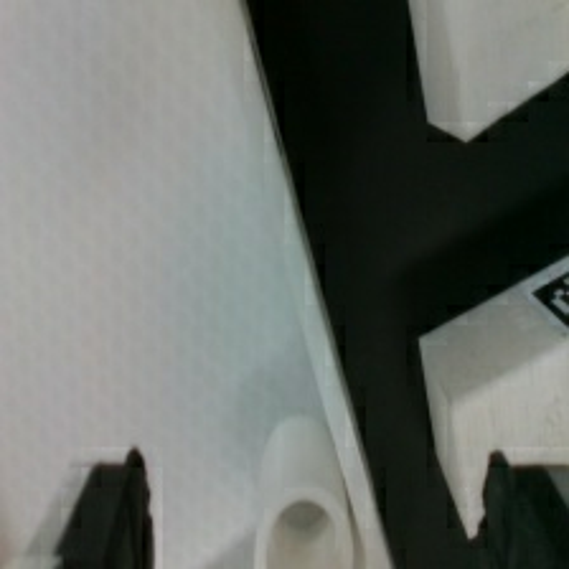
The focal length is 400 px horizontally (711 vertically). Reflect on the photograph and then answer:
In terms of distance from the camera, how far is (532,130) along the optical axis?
14.3 cm

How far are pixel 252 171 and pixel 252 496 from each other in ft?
0.244

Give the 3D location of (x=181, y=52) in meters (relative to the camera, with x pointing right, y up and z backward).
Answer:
(-0.035, 0.042, -0.132)

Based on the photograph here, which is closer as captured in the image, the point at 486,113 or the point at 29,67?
the point at 486,113

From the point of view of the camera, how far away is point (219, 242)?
143 millimetres

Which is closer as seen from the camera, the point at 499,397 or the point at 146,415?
the point at 499,397

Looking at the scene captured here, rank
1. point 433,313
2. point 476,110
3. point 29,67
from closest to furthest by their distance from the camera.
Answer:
point 476,110, point 29,67, point 433,313

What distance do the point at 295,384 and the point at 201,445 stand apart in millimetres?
40

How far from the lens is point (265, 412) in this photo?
0.510ft

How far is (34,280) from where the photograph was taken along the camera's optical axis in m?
0.144

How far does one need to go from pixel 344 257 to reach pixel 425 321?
0.035 m

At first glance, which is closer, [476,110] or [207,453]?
[476,110]

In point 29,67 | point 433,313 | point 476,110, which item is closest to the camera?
point 476,110

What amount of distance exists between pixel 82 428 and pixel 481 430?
14.4 cm

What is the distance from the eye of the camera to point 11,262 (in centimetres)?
14.3

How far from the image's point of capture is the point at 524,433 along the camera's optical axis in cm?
12.8

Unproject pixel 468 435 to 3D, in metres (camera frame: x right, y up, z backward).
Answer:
(0.057, -0.028, -0.128)

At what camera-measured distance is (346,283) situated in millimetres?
151

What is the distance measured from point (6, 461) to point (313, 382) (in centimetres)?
12.2

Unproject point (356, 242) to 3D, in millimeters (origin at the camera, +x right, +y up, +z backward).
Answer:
(25, 8, -148)

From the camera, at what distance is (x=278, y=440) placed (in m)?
0.151

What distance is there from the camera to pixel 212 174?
0.139 meters

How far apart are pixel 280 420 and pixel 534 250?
102 millimetres
